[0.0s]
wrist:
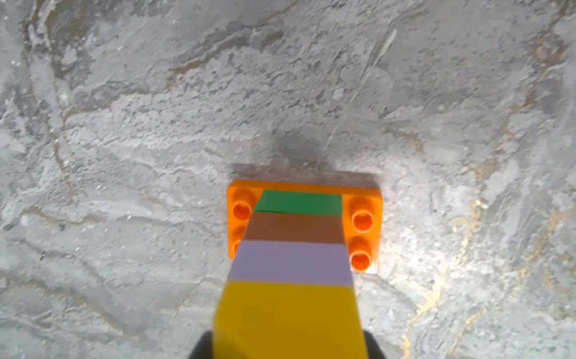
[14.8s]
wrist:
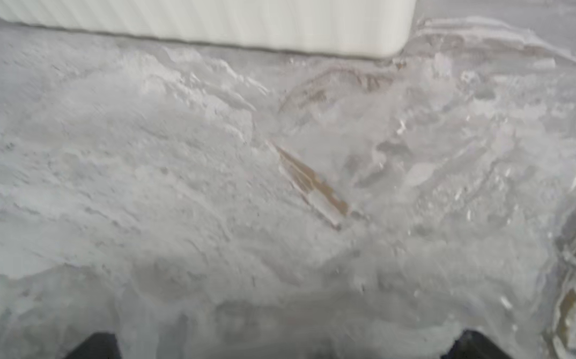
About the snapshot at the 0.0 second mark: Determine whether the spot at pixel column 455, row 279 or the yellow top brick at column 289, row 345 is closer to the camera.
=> The yellow top brick at column 289, row 345 is closer to the camera.
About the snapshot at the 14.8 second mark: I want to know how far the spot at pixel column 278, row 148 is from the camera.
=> The camera is 18.2 cm from the spot at pixel column 278, row 148.
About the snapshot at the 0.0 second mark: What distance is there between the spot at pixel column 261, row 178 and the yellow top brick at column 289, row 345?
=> About 8.6 cm, straight-line.
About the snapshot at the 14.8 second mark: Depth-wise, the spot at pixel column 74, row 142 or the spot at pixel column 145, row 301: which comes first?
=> I'd say the spot at pixel column 145, row 301.
